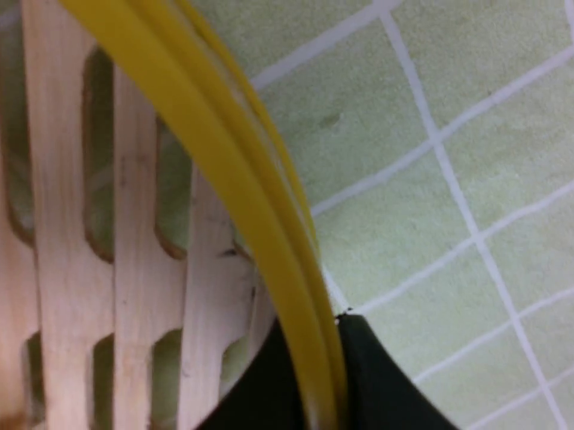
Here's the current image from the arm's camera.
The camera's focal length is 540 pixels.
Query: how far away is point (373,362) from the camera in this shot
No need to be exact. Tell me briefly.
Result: It's roughly 9 centimetres from the lens.
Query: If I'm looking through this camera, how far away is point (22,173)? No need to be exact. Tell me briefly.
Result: Roughly 11 centimetres from the viewpoint.
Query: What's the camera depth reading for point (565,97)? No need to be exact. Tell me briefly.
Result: I'd estimate 15 centimetres.
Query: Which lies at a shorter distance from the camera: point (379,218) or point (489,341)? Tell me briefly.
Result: Point (379,218) is nearer the lens.
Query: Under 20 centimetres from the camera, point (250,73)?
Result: yes
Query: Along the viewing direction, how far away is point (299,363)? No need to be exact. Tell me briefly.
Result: Estimated at 8 centimetres.
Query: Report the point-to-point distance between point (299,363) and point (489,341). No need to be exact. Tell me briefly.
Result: It's about 13 centimetres.
